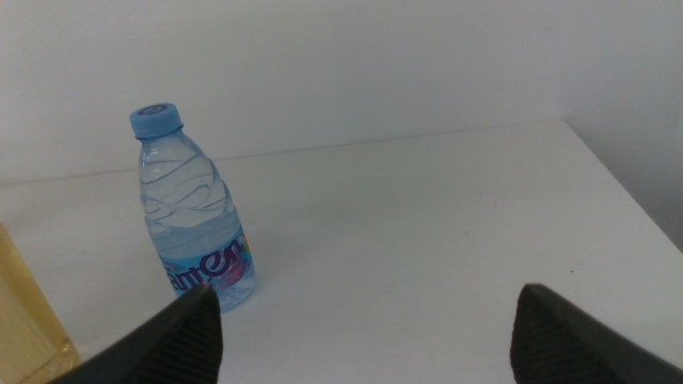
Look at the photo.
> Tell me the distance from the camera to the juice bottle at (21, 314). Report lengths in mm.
Roughly 323 millimeters.
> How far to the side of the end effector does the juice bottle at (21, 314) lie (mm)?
Left by 219 millimeters.
